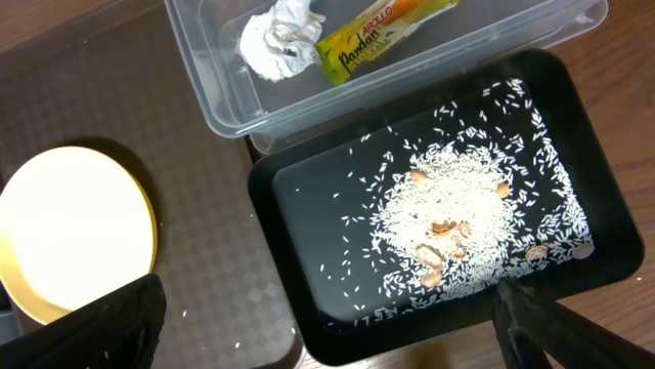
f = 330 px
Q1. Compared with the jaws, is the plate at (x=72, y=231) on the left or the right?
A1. Left.

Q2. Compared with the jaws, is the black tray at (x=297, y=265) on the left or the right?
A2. Left.

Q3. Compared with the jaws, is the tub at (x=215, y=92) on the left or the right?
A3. Left.

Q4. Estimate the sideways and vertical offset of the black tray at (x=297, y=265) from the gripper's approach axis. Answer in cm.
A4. Left 2.7 cm and down 13.1 cm.

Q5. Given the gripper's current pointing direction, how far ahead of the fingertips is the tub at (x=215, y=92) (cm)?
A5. About 17.1 cm.

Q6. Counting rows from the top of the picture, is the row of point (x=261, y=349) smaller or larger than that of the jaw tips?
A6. Larger.

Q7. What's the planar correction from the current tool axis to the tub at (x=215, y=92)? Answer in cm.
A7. Left 7.9 cm and up 3.1 cm.

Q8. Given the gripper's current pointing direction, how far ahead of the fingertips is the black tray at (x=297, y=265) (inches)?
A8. About 7.2 in.

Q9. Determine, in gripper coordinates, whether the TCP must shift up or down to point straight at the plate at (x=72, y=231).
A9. Down.

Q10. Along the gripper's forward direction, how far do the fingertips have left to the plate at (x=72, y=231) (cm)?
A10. About 22.7 cm.

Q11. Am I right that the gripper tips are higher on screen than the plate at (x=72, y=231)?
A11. No.

